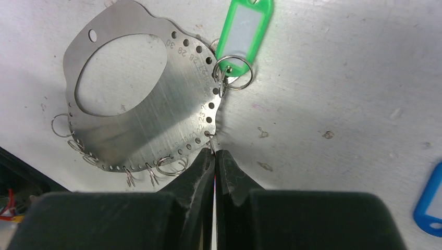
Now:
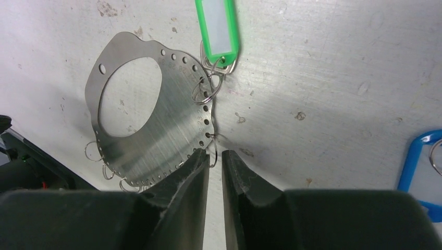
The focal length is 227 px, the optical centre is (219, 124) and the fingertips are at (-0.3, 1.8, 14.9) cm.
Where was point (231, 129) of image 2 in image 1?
[251, 143]
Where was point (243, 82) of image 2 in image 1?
[272, 97]
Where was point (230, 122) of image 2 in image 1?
[251, 136]
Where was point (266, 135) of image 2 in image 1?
[289, 151]
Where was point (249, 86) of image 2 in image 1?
[278, 102]
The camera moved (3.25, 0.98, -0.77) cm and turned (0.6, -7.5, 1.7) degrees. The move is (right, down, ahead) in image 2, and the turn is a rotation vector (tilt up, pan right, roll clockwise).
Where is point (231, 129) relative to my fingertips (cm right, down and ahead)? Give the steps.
Same point in image 1: (251, 143)
Lens distortion: small
Without the rotation = (251, 143) rotated by (-0.6, 7.5, -1.7) degrees = (283, 145)
Parallax in x = 283 - 231 = 52 px
Pixels from centre = 283 - 219 = 64 px
Depth = (focal length · move right - pixels from centre · move ahead) / parallax = (227 · 3.25 - 64 · (-0.77)) / 52 = (737.75 - (-49.28)) / 52 = 787.03 / 52 = 15.1 cm
Right of the camera = (x - centre x) · depth / focal length = (231 - 219) · 15.1 / 227 = 0.8 cm
Down from the camera = (y - centre y) · depth / focal length = (129 - 124) · 15.1 / 227 = 0.3 cm
From the fingertips = (right, down, depth) - fingertips = (0.8, 0.3, 15.1) - (-0.3, 1.8, 14.9) = (1.1, -1.5, 0.2) cm
Is that point where the fingertips would close? maybe
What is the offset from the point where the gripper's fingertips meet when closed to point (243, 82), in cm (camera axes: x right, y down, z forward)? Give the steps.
Same point in image 1: (272, 97)
Lens distortion: small
Without the rotation = (272, 97) rotated by (-0.6, 7.5, -1.7) degrees = (304, 96)
Parallax in x = 304 - 243 = 61 px
Pixels from centre = 304 - 219 = 85 px
Depth = (focal length · move right - pixels from centre · move ahead) / parallax = (227 · 3.25 - 85 · (-0.77)) / 61 = (737.75 - (-65.45)) / 61 = 803.2 / 61 = 13.2 cm
Right of the camera = (x - centre x) · depth / focal length = (243 - 219) · 13.2 / 227 = 1.4 cm
Down from the camera = (y - centre y) · depth / focal length = (82 - 124) · 13.2 / 227 = -2.4 cm
From the fingertips = (right, down, depth) - fingertips = (1.4, -2.4, 13.2) - (-0.3, 1.8, 14.9) = (1.7, -4.2, -1.7) cm
Is that point where the fingertips would close? no
